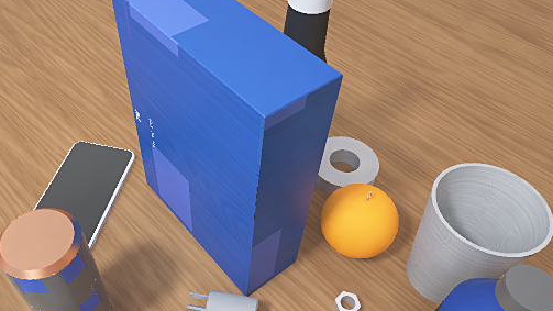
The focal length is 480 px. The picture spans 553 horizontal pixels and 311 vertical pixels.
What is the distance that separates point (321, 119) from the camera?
298 mm

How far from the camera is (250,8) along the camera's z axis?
72.6 centimetres

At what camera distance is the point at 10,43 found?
2.047 ft

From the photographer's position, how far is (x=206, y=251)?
43.6 centimetres

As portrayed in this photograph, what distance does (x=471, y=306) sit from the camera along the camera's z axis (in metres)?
0.298

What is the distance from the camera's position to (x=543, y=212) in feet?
1.232

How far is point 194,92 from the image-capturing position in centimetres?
30.3

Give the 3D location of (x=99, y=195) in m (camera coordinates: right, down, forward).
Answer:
(-0.178, 0.040, 0.459)

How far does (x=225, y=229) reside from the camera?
0.371 meters

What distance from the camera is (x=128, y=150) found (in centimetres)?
51.4
